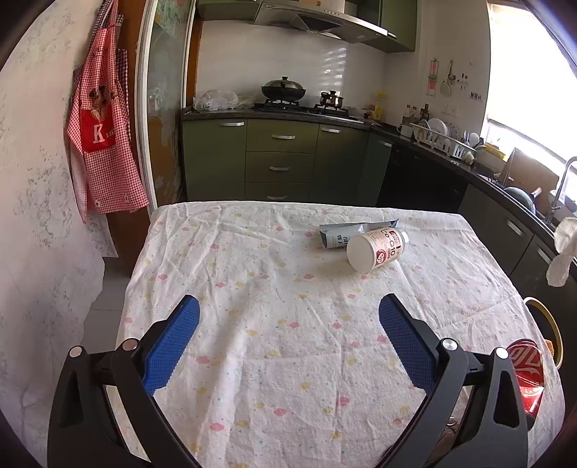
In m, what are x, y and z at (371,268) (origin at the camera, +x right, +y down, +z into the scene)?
(0.099, 0.036, 0.242)

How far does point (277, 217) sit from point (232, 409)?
0.800 ft

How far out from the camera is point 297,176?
1.498 m

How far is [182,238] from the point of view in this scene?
10.35 inches

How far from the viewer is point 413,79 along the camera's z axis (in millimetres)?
1312

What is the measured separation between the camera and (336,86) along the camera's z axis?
160.8 centimetres

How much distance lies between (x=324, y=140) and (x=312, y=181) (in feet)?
1.030

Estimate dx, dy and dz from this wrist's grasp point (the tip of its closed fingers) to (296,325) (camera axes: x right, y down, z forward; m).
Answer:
(0.010, 0.048, 0.065)

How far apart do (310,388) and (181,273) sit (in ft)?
0.584

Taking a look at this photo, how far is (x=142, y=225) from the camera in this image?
2.659ft

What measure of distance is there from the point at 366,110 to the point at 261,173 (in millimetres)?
1266

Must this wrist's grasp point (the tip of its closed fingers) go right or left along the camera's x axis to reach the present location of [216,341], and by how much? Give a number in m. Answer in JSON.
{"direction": "left", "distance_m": 0.060}

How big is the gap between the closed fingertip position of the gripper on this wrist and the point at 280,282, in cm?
10.9

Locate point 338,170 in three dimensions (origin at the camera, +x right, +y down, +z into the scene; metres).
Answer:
(0.384, -0.486, 1.534)

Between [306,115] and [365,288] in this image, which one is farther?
[306,115]

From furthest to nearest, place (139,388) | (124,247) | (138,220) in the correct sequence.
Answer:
(124,247), (138,220), (139,388)

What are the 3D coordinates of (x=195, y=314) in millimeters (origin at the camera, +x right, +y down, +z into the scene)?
(-48, 41, 104)

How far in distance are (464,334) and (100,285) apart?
113.3 cm

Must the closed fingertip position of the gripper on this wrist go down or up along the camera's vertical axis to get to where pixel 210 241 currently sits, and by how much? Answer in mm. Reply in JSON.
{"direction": "up", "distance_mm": 29}

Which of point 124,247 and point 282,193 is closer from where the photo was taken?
point 124,247

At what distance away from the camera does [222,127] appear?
118.6 centimetres

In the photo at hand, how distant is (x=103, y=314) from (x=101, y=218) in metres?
0.498

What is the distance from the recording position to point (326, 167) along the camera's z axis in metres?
1.504

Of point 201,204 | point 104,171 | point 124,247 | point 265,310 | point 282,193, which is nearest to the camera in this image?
point 265,310

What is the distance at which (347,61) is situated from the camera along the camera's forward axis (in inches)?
58.05

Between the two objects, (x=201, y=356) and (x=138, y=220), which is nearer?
(x=201, y=356)

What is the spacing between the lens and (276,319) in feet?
0.654
